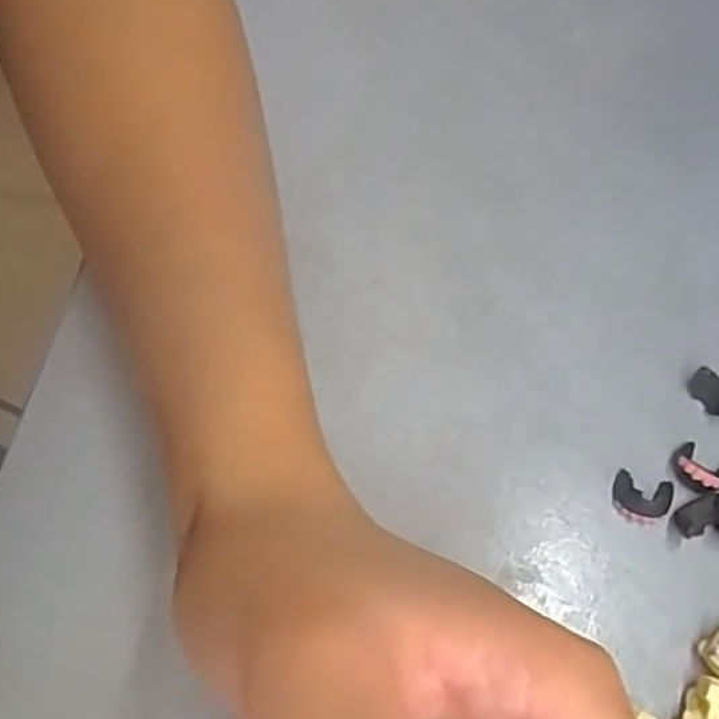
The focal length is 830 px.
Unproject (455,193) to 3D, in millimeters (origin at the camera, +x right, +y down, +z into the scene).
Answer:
(32, -54, 280)

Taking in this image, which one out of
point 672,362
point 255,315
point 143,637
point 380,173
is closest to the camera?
point 255,315

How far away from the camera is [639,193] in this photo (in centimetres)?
27.7

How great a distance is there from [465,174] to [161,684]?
185 mm

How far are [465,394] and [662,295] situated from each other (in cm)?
7.0

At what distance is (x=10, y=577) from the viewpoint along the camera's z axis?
0.215 meters

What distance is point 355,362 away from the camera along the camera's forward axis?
0.244 metres

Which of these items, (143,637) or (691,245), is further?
(691,245)

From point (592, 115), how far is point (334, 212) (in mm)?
97

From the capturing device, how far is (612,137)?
288mm

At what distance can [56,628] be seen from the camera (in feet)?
0.695

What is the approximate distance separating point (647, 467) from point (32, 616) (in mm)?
172

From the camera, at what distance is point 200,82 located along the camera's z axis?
0.224 meters

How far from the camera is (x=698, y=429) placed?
9.27 inches

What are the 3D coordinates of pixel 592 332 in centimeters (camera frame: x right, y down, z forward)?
(7.1, -0.8, 25.1)

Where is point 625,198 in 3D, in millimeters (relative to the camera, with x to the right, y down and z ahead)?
(87, -52, 276)

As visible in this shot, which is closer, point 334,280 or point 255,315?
point 255,315

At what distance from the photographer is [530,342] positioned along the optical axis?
0.250 meters

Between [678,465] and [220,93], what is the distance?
158mm

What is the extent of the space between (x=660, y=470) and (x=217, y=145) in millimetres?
147

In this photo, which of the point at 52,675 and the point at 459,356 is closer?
the point at 52,675

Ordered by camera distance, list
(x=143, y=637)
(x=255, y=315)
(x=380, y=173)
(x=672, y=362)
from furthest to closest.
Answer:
(x=380, y=173), (x=672, y=362), (x=143, y=637), (x=255, y=315)

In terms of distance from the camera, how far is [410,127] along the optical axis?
29.4 cm
